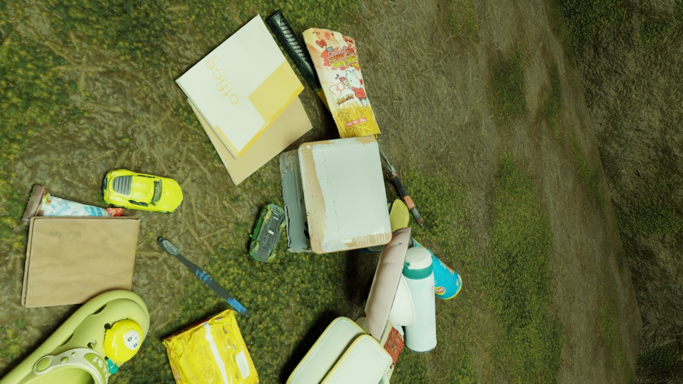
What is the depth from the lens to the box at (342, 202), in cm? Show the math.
Edges: (327, 140), (341, 251)
Physical size across the line of sight ~ 18.4 cm
Size in the image = sqrt((341 - 327)**2 + (251 - 140)**2) = 112 px
Focal length ~ 490 px
Depth = focal length * physical size / size in the image = 490 * 18.4 / 112 = 80.5 cm
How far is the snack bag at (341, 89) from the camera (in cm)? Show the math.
Edges: (325, 29), (361, 136)
Physical size across the line of sight ~ 20.5 cm
Size in the image = sqrt((361 - 325)**2 + (136 - 29)**2) = 113 px
Depth = focal length * physical size / size in the image = 490 * 20.5 / 113 = 88.9 cm
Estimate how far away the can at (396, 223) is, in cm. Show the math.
Edges: (399, 199), (365, 252)
Physical size across the line of sight ~ 12.3 cm
Size in the image = sqrt((399 - 365)**2 + (252 - 199)**2) = 63 px
Depth = focal length * physical size / size in the image = 490 * 12.3 / 63 = 95.7 cm
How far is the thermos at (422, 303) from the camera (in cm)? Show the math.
Edges: (417, 246), (422, 352)
Physical size across the line of sight ~ 21.4 cm
Size in the image = sqrt((422 - 417)**2 + (352 - 246)**2) = 106 px
Depth = focal length * physical size / size in the image = 490 * 21.4 / 106 = 98.9 cm
